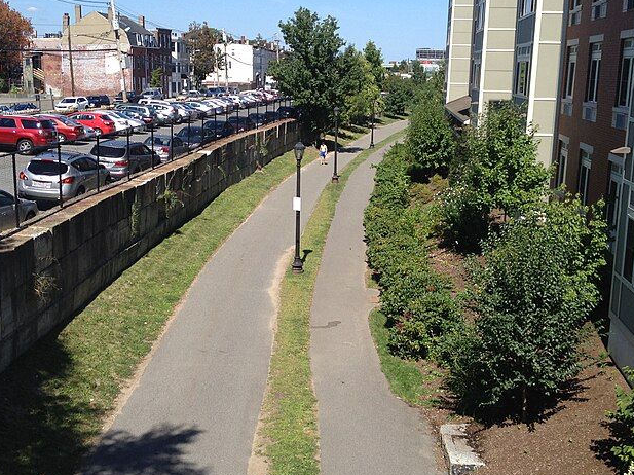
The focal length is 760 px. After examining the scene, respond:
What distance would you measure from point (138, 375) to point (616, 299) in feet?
28.7

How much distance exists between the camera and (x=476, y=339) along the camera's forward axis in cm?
1125

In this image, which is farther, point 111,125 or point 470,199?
point 111,125

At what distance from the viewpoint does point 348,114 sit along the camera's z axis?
185 ft

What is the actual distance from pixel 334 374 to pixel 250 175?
2277cm

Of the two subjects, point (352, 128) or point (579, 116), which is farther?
point (352, 128)

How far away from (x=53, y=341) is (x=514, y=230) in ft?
28.0

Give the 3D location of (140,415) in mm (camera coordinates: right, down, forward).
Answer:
(-2926, 2950, 12565)

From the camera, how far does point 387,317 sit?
1697 centimetres

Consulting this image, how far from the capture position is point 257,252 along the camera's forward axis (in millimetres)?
24359

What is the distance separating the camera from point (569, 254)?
12.5 meters

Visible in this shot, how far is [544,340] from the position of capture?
10685 mm

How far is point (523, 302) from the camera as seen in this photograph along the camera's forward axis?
10.8 metres

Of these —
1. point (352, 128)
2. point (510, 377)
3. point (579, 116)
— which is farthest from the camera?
point (352, 128)

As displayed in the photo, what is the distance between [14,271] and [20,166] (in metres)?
13.9

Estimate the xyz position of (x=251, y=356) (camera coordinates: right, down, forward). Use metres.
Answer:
(-1.35, 2.43, 15.52)

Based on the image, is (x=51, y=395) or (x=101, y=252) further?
(x=101, y=252)

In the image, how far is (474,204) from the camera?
19567 millimetres

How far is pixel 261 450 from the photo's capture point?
11.6 metres

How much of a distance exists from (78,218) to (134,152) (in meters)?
11.3

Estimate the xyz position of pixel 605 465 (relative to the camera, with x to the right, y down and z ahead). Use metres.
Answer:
(3.63, 2.86, 9.57)

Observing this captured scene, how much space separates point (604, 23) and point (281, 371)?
11723mm

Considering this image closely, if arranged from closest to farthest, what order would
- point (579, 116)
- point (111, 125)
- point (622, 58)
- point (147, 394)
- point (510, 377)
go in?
point (510, 377)
point (147, 394)
point (622, 58)
point (579, 116)
point (111, 125)
